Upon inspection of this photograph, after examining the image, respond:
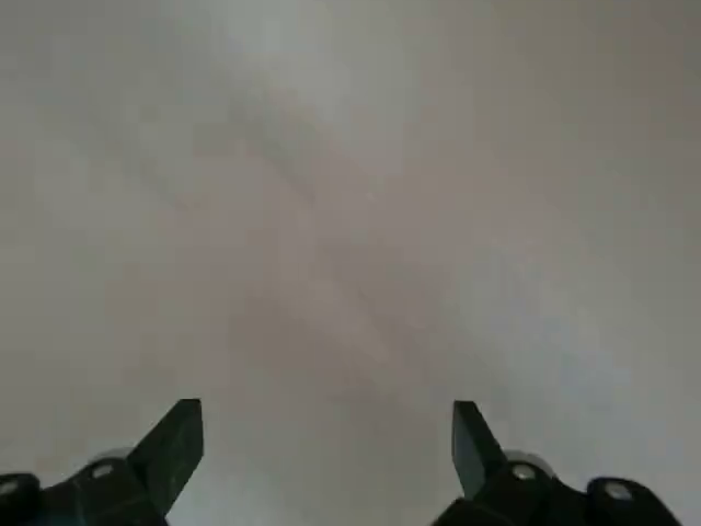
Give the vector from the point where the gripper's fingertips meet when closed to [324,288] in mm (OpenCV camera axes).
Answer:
(-12, -36, 161)

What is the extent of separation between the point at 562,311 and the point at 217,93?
291 mm

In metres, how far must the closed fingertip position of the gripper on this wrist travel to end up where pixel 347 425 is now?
0.199

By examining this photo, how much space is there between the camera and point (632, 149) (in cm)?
28.5

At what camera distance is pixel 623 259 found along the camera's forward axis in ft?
0.992

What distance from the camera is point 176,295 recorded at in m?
0.322

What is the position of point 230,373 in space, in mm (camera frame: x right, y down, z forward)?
(-96, 82, 333)

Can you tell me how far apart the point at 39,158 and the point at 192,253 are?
0.417ft

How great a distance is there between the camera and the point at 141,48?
28.4 cm

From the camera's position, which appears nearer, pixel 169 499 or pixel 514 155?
pixel 169 499

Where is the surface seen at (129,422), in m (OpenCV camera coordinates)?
(-0.182, 0.126, 0.345)

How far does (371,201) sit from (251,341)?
0.141 metres

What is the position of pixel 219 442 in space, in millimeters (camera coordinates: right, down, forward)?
(-109, 142, 348)

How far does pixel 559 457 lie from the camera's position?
0.341m

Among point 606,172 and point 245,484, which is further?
point 245,484

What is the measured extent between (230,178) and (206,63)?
77 millimetres

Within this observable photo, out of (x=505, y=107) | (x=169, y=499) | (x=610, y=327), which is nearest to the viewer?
(x=169, y=499)

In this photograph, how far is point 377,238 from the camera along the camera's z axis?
307 millimetres

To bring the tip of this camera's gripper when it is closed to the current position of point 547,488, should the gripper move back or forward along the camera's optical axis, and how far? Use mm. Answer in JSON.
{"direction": "back", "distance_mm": 64}

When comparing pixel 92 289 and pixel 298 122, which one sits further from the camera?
pixel 92 289

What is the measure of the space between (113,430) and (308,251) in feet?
0.731

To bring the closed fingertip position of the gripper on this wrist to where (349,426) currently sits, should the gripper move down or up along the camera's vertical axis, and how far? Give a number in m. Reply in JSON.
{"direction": "down", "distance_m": 0.076}

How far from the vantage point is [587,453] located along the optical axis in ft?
1.112

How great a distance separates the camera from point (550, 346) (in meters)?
0.320

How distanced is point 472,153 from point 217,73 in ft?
0.596

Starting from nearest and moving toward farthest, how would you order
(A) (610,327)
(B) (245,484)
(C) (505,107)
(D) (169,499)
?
(D) (169,499) < (C) (505,107) < (A) (610,327) < (B) (245,484)

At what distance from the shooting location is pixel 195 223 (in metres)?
0.310
